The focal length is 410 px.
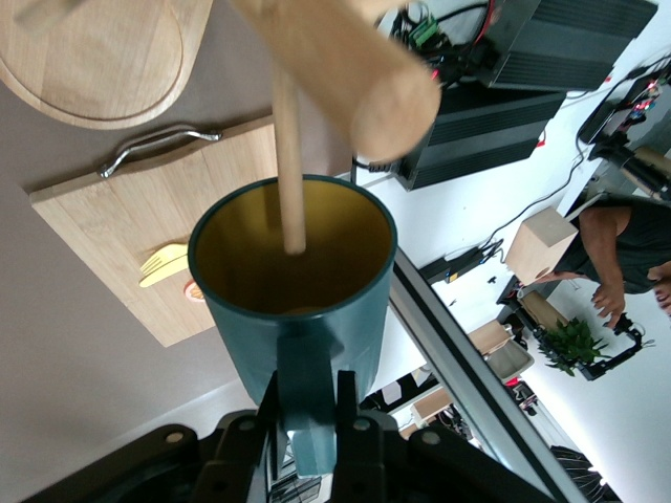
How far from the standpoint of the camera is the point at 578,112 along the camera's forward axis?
74.0 centimetres

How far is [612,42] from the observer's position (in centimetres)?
52.8

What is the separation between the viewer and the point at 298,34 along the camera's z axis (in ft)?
0.323

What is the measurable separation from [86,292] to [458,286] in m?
0.920

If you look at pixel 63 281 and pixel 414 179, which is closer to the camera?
pixel 63 281

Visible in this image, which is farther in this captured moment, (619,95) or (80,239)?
(619,95)

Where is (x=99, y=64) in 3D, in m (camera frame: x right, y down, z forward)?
(-0.181, -0.145, 0.304)

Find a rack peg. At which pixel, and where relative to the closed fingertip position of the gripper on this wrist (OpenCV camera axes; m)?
(288, 157), offset (-0.007, -0.096, -0.024)

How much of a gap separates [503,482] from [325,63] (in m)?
0.104

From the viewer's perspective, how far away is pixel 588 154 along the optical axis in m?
0.897

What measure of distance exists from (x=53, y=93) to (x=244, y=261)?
0.782 feet

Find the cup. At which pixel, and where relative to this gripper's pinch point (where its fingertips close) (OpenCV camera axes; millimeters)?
(293, 283), offset (-14, -48, 53)

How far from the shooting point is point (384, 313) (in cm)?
16.7

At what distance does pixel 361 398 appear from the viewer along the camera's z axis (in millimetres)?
187

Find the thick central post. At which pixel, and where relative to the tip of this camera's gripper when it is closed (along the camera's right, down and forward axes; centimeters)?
(351,64), offset (1.3, -10.3, -7.7)

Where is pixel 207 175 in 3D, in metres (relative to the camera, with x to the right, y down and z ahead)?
(-0.136, -0.083, 0.419)

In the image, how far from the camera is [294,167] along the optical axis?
0.144 meters

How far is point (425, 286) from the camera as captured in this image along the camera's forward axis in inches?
18.01

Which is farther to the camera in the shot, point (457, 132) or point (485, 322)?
point (485, 322)

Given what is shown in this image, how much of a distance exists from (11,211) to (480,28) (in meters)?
0.526
